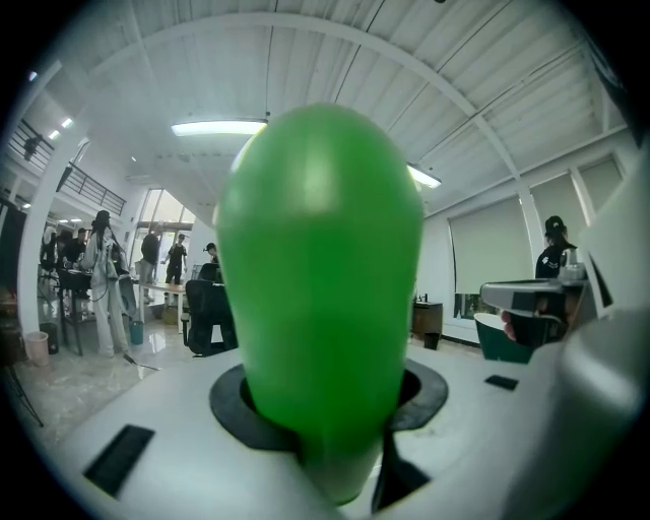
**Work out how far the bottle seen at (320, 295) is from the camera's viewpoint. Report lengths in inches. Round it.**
4 in

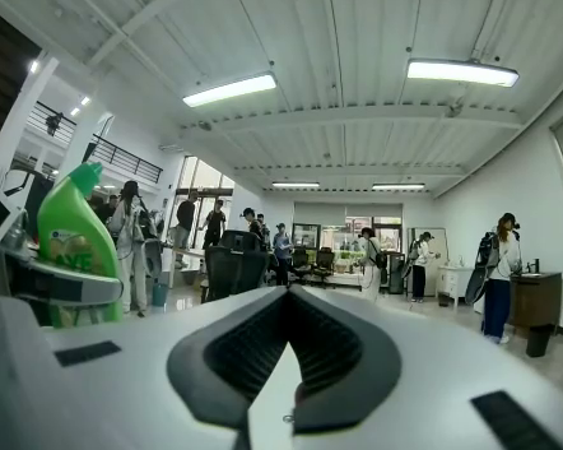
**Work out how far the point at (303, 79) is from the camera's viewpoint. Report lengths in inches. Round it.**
70 in

